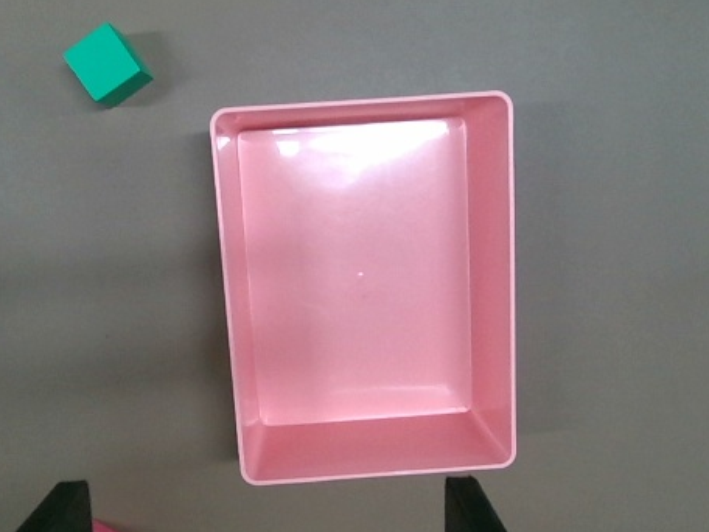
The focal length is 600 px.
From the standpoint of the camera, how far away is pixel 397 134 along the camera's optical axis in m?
0.578

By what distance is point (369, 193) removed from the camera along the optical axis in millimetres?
585

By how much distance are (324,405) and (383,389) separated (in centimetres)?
6.3

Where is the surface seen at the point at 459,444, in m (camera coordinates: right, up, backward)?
(0.098, -0.167, -0.573)

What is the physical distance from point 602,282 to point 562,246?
0.186 ft

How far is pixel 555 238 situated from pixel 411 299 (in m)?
0.154

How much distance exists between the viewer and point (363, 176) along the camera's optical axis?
1.910 ft

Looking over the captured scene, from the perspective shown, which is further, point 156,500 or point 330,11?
point 156,500

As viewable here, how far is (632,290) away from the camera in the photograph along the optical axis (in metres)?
0.625

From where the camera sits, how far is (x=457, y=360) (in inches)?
24.44

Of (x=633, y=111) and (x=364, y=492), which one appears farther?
(x=364, y=492)

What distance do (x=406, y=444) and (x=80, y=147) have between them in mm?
420

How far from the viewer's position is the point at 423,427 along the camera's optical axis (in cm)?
60.7

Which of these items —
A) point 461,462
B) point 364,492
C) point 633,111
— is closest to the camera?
point 461,462

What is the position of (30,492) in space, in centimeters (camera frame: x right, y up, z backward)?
(-34.2, -23.9, -60.7)

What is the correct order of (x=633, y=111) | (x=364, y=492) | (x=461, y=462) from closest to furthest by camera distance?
1. (x=461, y=462)
2. (x=633, y=111)
3. (x=364, y=492)

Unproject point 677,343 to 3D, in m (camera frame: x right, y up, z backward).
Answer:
(0.329, -0.079, -0.639)

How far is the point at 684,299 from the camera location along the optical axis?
632 mm

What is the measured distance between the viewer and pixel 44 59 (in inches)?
21.19

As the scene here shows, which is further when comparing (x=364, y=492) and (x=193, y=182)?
(x=364, y=492)

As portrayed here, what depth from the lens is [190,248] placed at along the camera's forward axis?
1.902 ft

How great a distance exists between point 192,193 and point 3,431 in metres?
0.318

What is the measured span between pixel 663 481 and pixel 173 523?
52.5cm
